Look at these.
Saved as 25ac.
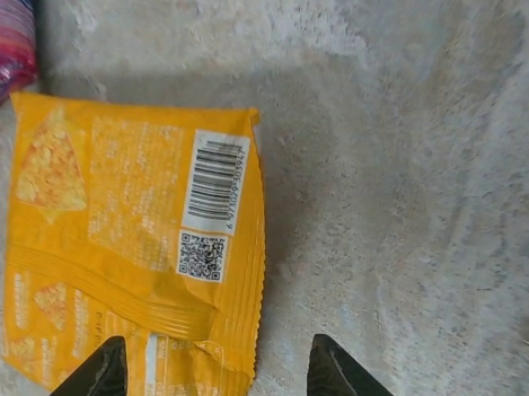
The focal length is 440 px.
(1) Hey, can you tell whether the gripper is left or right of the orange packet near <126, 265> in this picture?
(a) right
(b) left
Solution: a
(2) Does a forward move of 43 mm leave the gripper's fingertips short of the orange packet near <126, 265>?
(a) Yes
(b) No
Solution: a
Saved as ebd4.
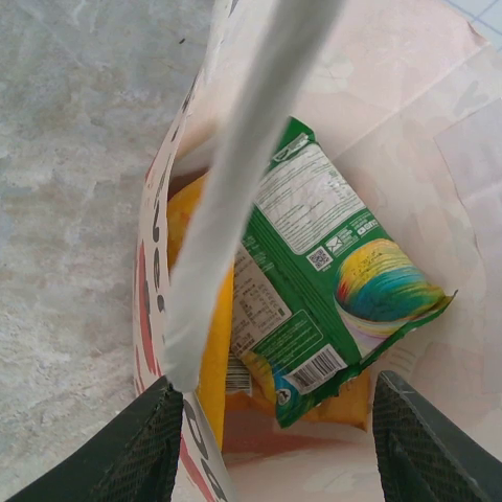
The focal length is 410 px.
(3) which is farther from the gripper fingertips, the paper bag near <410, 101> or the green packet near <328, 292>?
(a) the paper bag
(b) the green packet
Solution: a
